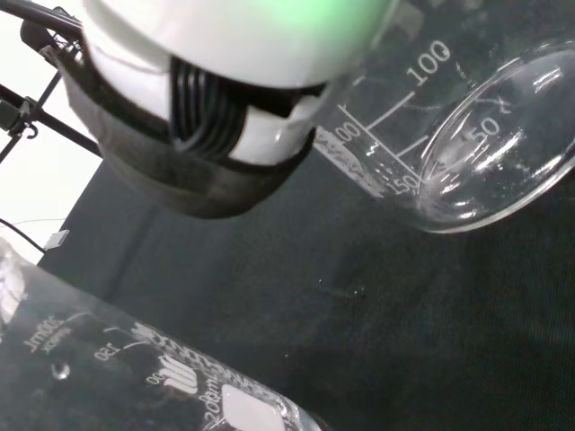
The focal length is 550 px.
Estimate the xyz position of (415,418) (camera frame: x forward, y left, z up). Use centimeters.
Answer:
(14.2, -3.2, -5.2)

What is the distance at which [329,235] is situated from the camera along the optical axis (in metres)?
0.215

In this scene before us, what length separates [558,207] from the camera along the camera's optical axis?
14.7cm

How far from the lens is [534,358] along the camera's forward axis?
5.06 inches

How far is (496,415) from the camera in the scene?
12.7cm

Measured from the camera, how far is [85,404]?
0.103 m

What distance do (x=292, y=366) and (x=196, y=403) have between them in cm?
6.9

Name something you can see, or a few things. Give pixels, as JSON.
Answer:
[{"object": "held beaker", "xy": [467, 135]}]

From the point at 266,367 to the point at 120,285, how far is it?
0.587 feet

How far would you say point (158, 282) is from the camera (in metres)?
0.308

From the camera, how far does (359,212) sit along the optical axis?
8.23 inches

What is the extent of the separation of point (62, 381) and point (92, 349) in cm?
1.1

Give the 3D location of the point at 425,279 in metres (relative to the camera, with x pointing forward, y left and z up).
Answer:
(0.166, -0.041, -0.019)

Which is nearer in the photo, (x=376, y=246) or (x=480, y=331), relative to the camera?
(x=480, y=331)

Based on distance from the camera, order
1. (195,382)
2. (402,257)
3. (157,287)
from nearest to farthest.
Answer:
(195,382), (402,257), (157,287)

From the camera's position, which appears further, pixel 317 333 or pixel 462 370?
pixel 317 333

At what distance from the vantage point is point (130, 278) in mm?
341

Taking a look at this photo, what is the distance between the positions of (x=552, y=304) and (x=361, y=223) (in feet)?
0.271
